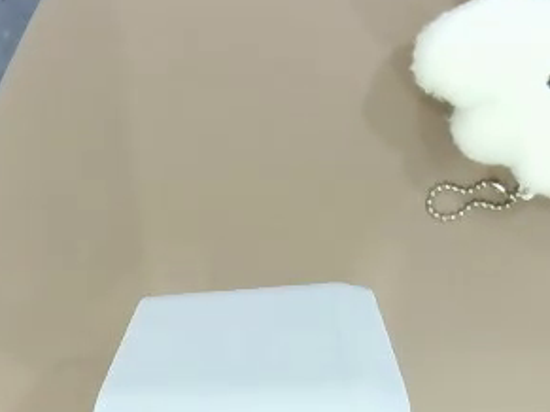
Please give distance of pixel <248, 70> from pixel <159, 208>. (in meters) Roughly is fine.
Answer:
About 0.05 m
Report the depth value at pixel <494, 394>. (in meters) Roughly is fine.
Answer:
About 0.27 m
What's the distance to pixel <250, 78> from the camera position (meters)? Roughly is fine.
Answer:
About 0.22 m
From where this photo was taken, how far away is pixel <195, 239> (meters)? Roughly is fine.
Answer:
About 0.23 m
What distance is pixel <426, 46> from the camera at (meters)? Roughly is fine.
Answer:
About 0.20 m
